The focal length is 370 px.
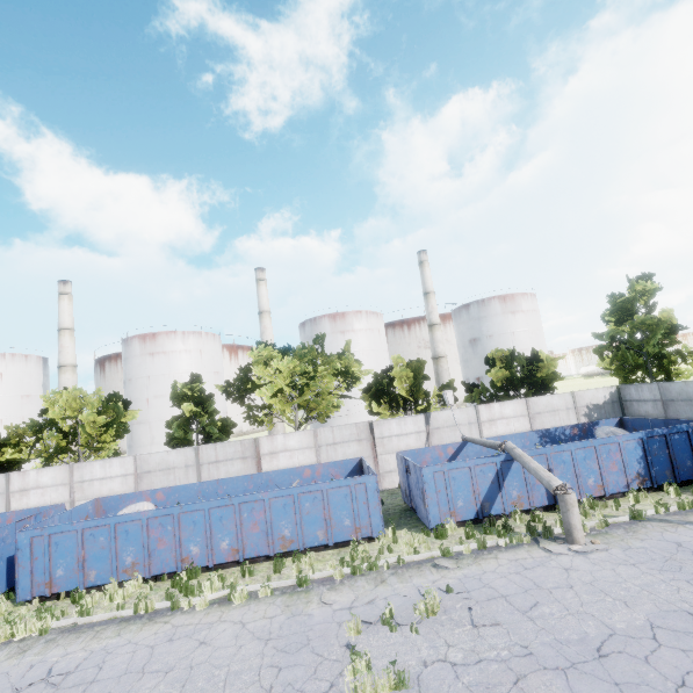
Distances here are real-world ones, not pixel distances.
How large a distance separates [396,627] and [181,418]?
1964 centimetres

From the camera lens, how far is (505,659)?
6.55 m

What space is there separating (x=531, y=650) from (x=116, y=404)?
2465 cm

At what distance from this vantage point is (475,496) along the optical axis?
43.0ft

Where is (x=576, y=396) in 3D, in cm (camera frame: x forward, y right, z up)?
(2137, 1350, -299)

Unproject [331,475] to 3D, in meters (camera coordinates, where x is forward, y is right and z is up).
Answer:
(17.10, -0.67, -6.00)

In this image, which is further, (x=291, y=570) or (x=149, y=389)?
(x=149, y=389)

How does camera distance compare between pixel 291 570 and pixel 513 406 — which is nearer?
pixel 291 570

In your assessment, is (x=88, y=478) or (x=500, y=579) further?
(x=88, y=478)

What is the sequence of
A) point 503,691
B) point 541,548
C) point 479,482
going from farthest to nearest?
point 479,482 → point 541,548 → point 503,691

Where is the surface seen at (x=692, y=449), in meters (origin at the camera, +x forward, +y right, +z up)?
(13.96, 13.42, -4.04)

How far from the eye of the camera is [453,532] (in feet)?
41.3

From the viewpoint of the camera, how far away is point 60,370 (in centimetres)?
4754

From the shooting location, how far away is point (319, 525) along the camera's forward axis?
12.7m

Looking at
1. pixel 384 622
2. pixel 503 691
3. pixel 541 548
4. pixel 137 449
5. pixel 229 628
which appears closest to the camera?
pixel 503 691

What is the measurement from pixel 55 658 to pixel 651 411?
26.0m

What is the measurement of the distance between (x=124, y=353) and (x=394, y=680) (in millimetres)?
54108

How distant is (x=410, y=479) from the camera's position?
15214 mm

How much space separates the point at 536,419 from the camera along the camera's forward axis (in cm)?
2099

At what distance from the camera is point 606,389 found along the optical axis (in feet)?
70.8

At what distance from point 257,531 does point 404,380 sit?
11366mm

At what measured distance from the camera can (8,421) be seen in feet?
161

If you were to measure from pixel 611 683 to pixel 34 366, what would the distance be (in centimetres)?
6732
